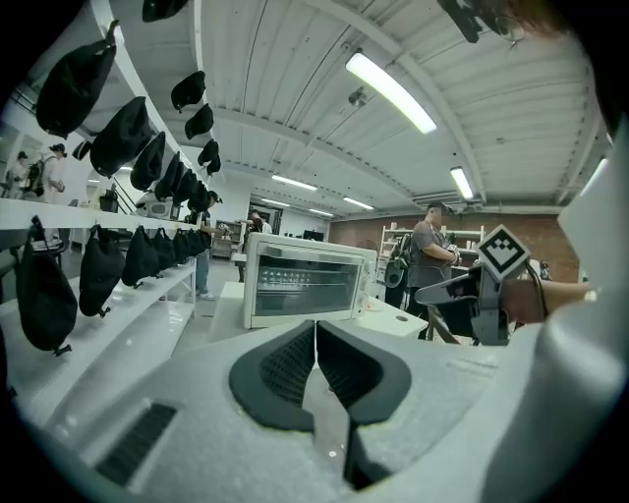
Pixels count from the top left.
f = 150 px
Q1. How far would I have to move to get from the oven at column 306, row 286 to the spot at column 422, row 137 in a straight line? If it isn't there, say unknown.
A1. 2.79 metres

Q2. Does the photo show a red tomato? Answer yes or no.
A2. no

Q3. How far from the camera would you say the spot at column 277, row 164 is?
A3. 3.48 metres

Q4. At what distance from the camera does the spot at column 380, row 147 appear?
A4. 2.26 metres

